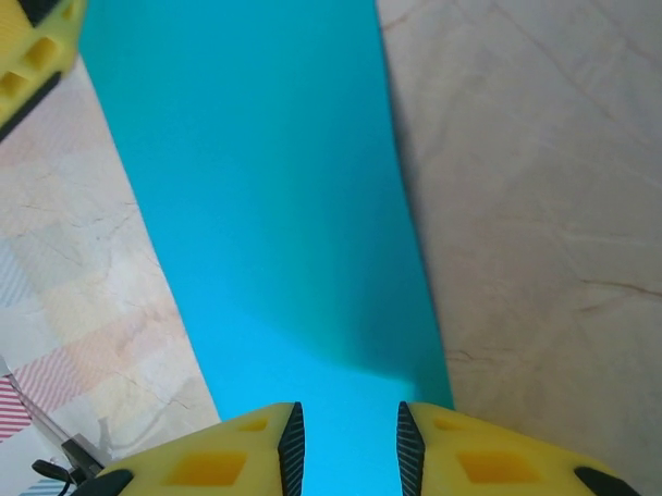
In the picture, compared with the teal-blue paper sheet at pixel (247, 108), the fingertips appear lower.
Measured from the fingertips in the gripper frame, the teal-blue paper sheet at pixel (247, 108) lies 2.2cm left, 6.2cm up and 2.9cm forward.
